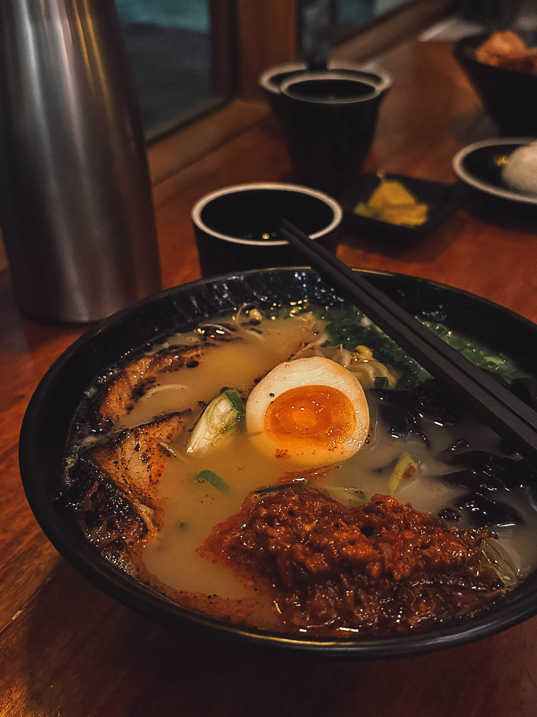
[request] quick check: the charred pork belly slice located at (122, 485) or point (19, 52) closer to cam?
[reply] The charred pork belly slice located at (122, 485) sits closer.
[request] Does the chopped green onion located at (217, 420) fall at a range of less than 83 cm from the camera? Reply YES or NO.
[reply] YES
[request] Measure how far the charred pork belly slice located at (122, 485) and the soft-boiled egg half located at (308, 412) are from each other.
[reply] That's roughly 8.5 cm.
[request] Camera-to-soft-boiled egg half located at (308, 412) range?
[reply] Its depth is about 39.2 cm.
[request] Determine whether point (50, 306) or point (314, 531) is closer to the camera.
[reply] Point (314, 531) is nearer.
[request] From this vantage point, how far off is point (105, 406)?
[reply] Around 37.6 cm.
